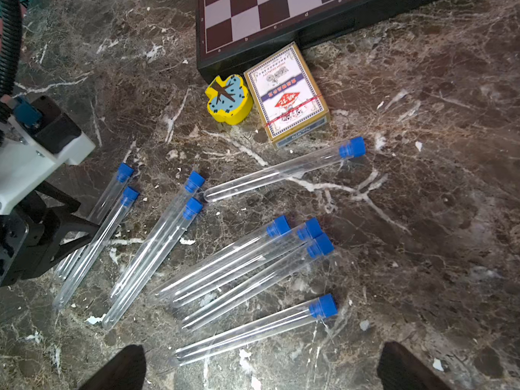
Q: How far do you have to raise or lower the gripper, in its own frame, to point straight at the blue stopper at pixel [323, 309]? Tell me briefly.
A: It's 2.6 inches down in the gripper's frame.
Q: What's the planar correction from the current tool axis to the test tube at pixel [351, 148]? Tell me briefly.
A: You'd move 3.1 inches to the right and 1.3 inches up.
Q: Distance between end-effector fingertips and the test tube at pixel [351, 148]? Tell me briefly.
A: 7.2 inches from the fingertips.
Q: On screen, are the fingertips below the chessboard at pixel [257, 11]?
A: Yes.
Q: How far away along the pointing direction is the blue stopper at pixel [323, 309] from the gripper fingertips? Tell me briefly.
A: Roughly 3.4 inches.
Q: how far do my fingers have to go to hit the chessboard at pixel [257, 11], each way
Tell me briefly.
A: 0.1 inches to the left, 5.6 inches up and 10.7 inches forward.
